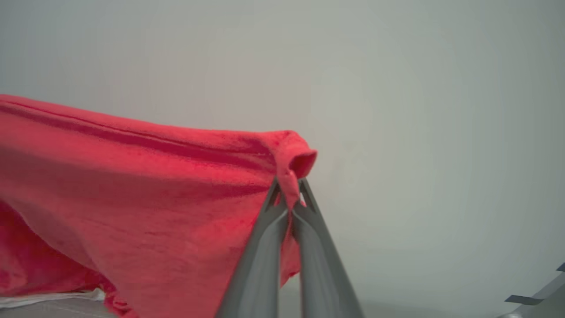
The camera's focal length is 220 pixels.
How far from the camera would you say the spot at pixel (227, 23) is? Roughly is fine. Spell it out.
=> Seventeen centimetres
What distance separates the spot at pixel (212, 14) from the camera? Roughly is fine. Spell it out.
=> Seventeen centimetres
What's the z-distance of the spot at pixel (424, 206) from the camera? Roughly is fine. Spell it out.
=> Twenty-five centimetres
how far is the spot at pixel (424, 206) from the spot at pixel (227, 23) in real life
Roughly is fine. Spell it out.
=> Twenty-eight centimetres
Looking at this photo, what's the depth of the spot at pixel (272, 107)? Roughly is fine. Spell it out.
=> Twenty centimetres
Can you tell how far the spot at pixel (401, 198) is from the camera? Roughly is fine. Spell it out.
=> Twenty-four centimetres
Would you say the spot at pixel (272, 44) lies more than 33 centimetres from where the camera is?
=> No
